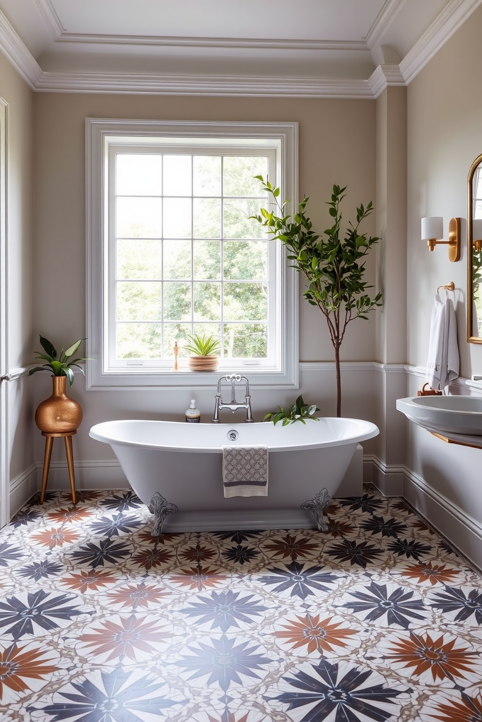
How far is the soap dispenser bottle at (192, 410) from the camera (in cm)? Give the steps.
Opposite edges: (193, 399), (192, 423)
Real span ≈ 16.5 cm
Apparent span = √((193 − 192)² + (423 − 399)²) = 24 px
Focal length ≈ 530 px
Depth = focal length × real span ÷ apparent span = 530 × 16.5 ÷ 24 = 364.4 cm
